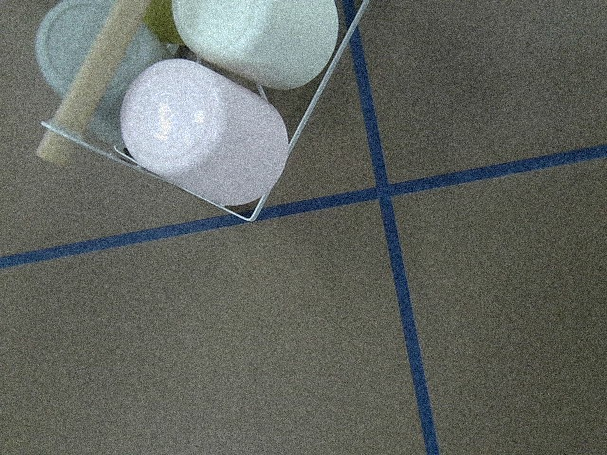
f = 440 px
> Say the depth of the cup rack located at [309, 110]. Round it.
14 in, roughly.
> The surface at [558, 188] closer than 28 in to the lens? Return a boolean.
true
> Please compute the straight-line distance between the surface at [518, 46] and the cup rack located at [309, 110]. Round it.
Estimated: 7 in.
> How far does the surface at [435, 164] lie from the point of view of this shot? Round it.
14 in, roughly.
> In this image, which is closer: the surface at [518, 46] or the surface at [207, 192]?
That would be the surface at [207, 192].
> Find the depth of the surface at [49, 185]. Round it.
15 in from the camera.
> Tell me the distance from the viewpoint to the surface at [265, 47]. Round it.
Roughly 9 in.
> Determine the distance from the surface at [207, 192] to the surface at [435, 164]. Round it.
About 8 in apart.
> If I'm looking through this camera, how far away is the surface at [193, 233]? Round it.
Roughly 15 in.
